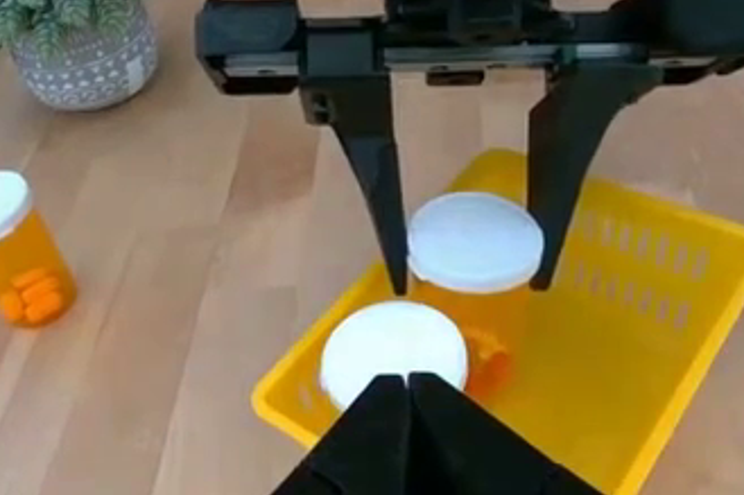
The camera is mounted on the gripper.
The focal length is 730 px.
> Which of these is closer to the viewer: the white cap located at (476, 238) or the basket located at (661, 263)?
the white cap
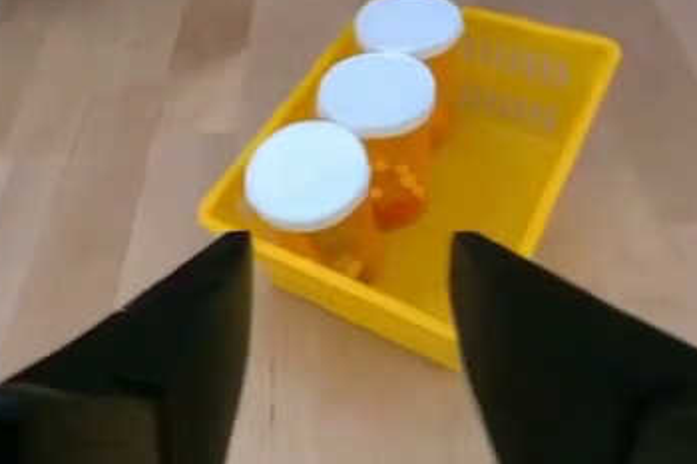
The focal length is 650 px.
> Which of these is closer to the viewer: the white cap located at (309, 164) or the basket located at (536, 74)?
the white cap
